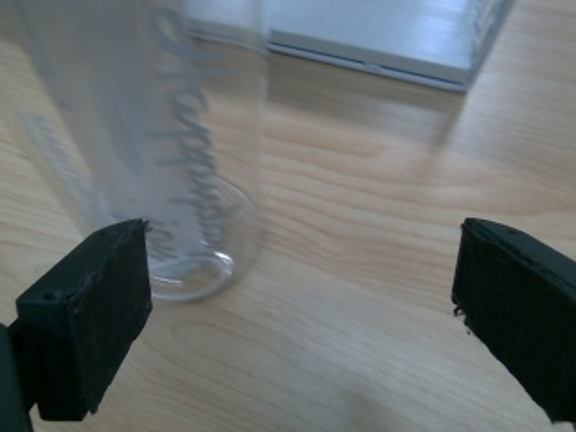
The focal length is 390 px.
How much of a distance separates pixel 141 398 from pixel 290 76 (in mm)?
195

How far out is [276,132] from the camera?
214 millimetres

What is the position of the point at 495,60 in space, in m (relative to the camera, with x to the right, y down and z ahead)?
(0.137, -0.103, 0.264)

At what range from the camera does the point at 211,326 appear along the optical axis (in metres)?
0.149

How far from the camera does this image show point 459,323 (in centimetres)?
15.5

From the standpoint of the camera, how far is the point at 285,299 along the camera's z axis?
15.7 centimetres

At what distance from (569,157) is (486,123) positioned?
0.044 m

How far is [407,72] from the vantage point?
0.243 metres

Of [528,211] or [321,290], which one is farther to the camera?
[528,211]

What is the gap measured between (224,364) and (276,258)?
4.8 centimetres

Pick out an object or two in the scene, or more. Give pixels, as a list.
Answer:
- cup (159, 134)

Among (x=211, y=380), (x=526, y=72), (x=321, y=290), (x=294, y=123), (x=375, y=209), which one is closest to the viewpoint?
(x=211, y=380)

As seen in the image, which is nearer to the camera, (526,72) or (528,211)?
(528,211)

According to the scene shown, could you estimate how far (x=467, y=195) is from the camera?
0.193 metres

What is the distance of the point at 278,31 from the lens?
9.81 inches

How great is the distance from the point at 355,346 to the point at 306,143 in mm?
109

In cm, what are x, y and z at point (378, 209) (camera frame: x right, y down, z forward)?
(4.2, -0.3, 18.6)

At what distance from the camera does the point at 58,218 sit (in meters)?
0.175
